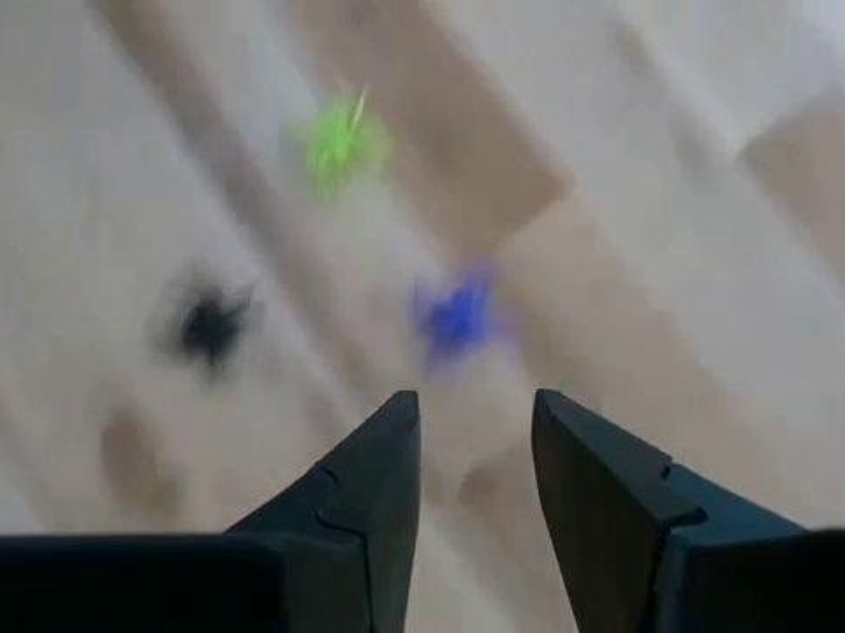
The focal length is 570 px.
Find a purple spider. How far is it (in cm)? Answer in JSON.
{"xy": [460, 324], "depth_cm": 16.7}
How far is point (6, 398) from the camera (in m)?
0.172
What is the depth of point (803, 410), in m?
0.159
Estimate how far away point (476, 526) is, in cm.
16.0
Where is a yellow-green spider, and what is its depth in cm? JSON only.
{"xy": [345, 138], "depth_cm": 17.5}
